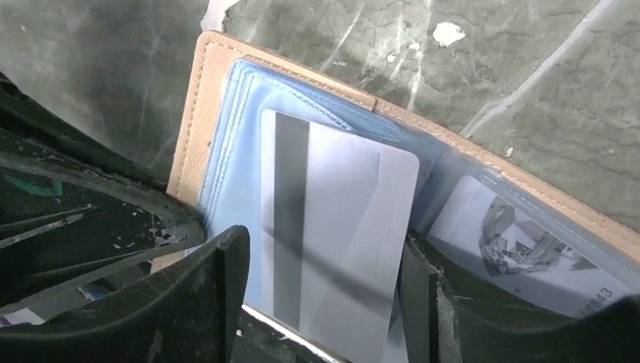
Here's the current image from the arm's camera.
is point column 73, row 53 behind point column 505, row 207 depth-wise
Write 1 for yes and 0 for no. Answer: 1
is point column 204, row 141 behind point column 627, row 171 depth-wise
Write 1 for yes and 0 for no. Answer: 1
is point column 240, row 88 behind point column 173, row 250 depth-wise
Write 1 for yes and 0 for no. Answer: 0
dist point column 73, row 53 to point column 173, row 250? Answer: Best guess: 4.6 in.
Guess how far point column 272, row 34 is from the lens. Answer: About 6.0 in from the camera.
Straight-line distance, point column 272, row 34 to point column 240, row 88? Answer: I get 1.1 in.
